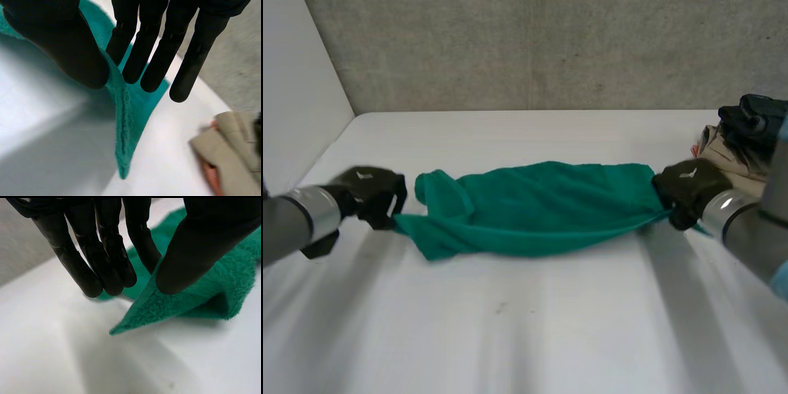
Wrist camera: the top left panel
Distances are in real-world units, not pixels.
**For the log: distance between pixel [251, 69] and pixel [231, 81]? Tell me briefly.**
Close to 2.6 inches.

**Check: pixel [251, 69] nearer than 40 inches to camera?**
Yes

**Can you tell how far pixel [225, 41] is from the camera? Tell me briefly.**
Close to 21.2 inches.

